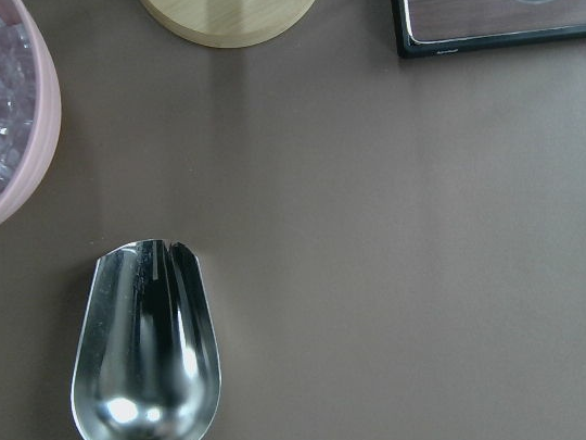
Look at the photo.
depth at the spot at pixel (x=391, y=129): 36.7 cm
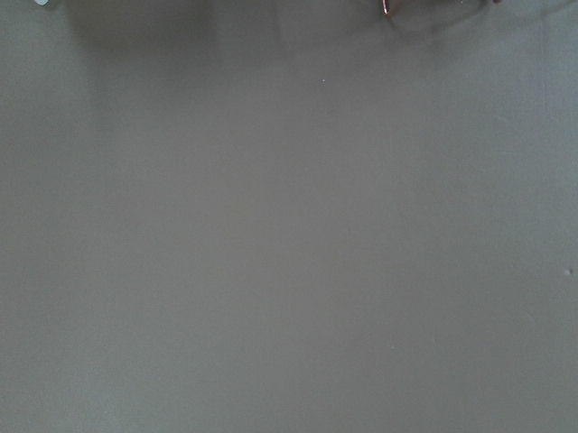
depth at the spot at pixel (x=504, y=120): 34.3 cm
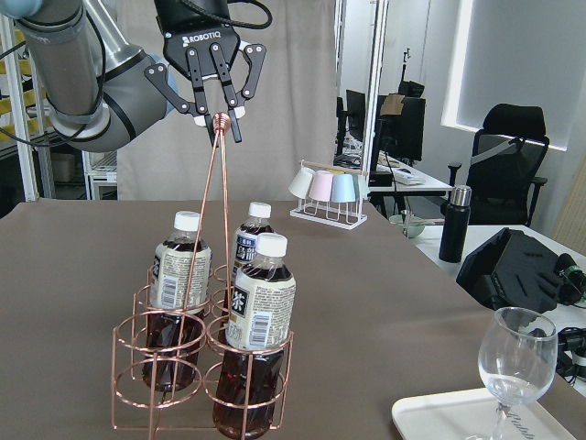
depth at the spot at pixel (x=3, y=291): 85.6 cm
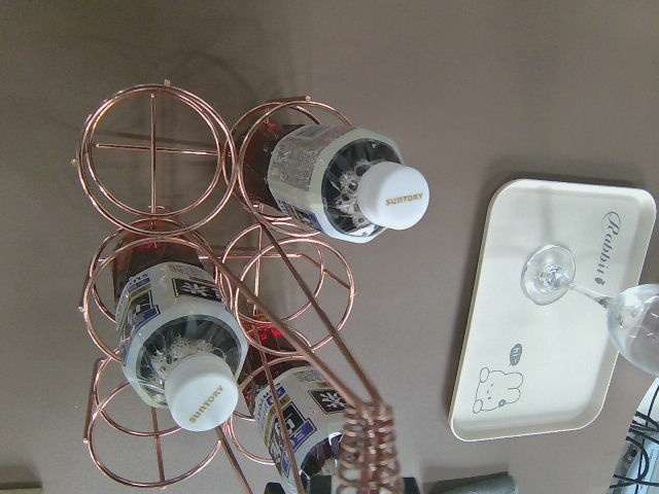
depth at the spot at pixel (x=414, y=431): 54.1 cm
